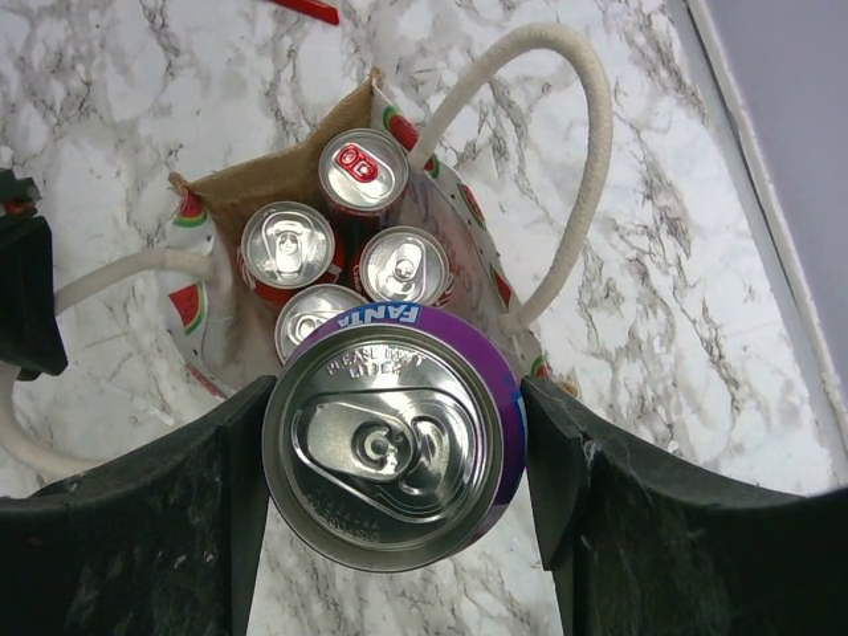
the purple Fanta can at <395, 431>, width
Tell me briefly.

About 0.058 meters across.

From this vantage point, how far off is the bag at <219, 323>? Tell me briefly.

Depth: 0.308 meters.

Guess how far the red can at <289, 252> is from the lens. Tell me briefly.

The depth is 0.305 meters.

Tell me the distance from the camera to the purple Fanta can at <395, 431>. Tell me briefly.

It's about 0.110 meters away.

